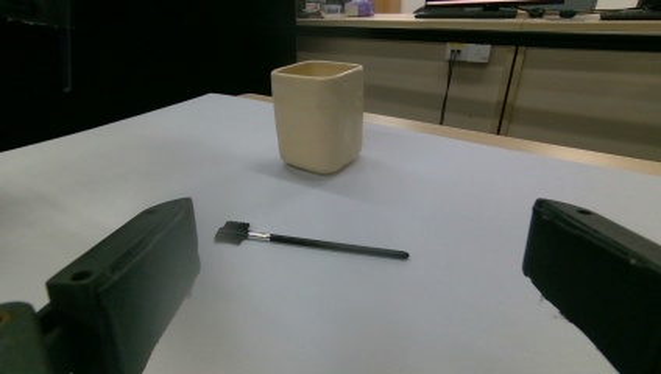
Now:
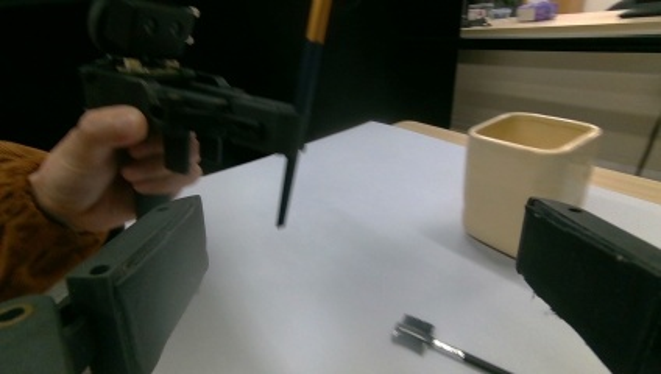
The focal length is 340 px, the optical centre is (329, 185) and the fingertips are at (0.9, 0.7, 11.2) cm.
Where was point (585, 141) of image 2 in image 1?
[351, 72]
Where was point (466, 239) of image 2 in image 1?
[285, 167]
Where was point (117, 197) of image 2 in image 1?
out of view
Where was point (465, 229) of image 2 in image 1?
[283, 160]
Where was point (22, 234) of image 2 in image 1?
out of view
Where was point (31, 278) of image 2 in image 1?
out of view
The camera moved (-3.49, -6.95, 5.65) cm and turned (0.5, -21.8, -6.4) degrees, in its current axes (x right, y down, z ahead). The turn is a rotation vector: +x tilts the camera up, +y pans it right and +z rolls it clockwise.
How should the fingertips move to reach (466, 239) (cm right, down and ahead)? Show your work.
Match in image 1: (285, 167)
Lens distortion: small
Without the rotation = (285, 167) rotated by (-0.5, 21.8, 6.4) degrees = (418, 172)
Parallax in y = 172 − 239 = -67 px
Pixels from centre = 172 − 185 = -13 px
Depth = (focal length × move down − pixels from centre × move ahead) / parallax = (340 × (-6.95) − (-13) × 5.65) / (-67) = (-2363 − (-73.45)) / (-67) = -2289.55 / (-67) = 34.2 cm
Right of the camera = (x − centre x) × depth / focal length = (466 − 329) × 34.2 / 340 = 13.8 cm
Down from the camera = (y − centre y) × depth / focal length = (239 − 185) × 34.2 / 340 = 5.4 cm
From the fingertips = (right, down, depth) − fingertips = (13.8, 5.4, 34.2) − (0.9, 0.7, 11.2) = (12.9, 4.7, 23.0) cm
Is that point where the fingertips would close? no
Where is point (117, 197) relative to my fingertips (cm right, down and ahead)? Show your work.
Match in image 1: out of view, so can't triangulate
Depth ≈ 22.9 cm
Right of the camera = (x − centre x) × depth / focal length = (117 − 329) × 22.9 / 340 = -14.3 cm
Down from the camera = (y − centre y) × depth / focal length = (197 − 185) × 22.9 / 340 = 0.8 cm
From the fingertips = (right, down, depth) − fingertips = (-14.3, 0.8, 22.9) − (0.9, 0.7, 11.2) = (-15.2, 0.1, 11.7) cm
Is that point where the fingertips would close? no
